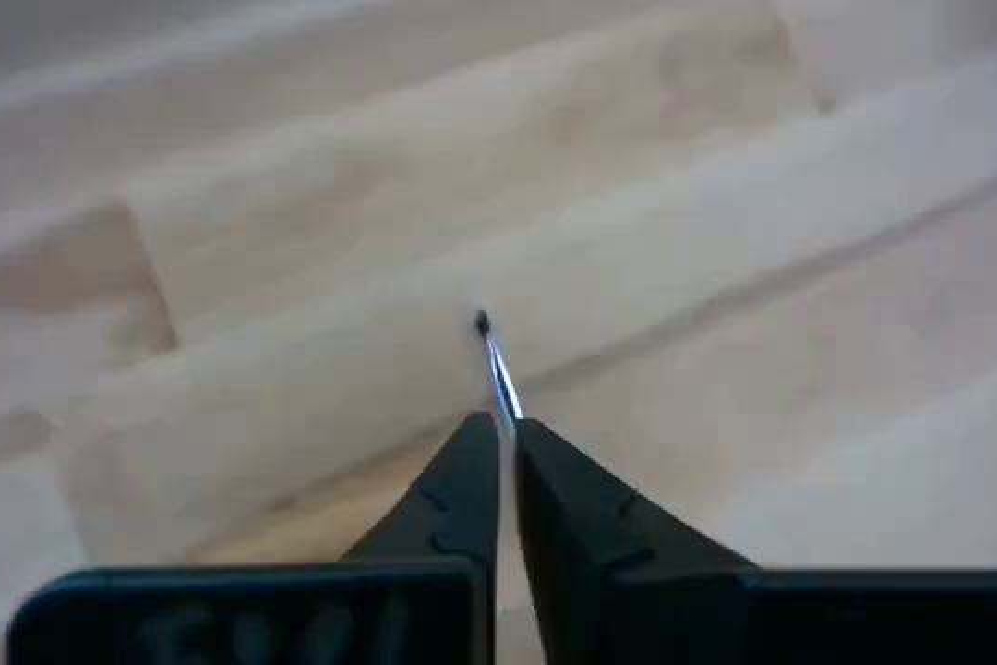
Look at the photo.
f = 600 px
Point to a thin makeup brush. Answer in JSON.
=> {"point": [495, 370]}
